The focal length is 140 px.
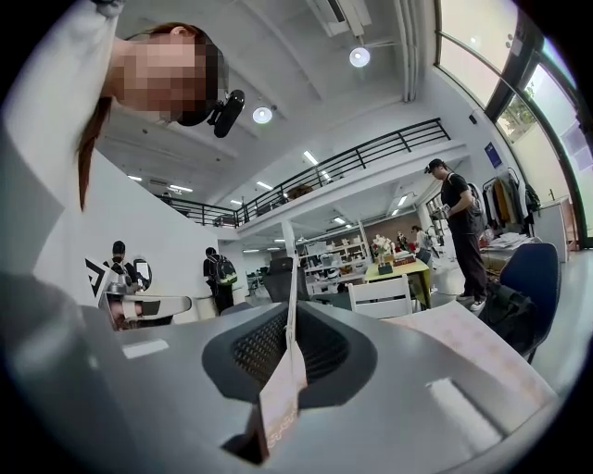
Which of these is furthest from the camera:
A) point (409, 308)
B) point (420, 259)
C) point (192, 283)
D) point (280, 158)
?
point (280, 158)

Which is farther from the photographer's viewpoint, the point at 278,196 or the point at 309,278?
the point at 278,196

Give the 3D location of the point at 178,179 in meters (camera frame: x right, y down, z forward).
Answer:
(-5.634, -2.634, 5.273)

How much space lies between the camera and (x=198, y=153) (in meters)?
4.541

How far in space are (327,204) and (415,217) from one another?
511.7 cm

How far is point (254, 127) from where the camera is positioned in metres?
4.381

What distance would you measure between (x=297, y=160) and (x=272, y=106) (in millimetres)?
2626

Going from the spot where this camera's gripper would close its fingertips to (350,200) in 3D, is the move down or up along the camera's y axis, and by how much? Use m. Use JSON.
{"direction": "up", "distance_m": 1.063}

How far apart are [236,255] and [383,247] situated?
6163 mm

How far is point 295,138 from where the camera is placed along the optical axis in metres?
4.555

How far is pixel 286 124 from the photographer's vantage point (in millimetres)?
4285

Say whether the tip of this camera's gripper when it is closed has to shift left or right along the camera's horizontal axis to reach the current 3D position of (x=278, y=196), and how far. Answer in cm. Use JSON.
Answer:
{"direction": "left", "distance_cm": 59.0}

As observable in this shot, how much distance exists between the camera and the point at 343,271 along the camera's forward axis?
3.877m

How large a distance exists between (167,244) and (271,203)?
3559 mm

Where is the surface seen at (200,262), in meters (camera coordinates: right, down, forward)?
(-2.035, 0.610, 2.619)

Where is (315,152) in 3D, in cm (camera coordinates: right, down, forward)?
(83.0, -347.5, 541.2)

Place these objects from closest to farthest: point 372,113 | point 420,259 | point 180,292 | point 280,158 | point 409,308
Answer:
point 409,308
point 420,259
point 180,292
point 372,113
point 280,158

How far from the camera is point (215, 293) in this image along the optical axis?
2242mm

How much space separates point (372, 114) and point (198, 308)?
22.109ft

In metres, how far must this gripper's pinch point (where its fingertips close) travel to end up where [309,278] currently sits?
4.229

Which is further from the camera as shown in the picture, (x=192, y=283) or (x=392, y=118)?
(x=392, y=118)

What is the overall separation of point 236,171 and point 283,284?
20.107 ft

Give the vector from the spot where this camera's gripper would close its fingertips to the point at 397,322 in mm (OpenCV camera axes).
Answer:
(423, 313, 337)

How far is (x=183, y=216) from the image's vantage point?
2.549 metres

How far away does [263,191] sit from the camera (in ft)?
24.357

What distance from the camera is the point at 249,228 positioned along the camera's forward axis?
505.1 centimetres

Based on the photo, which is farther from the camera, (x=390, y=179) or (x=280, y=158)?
(x=280, y=158)
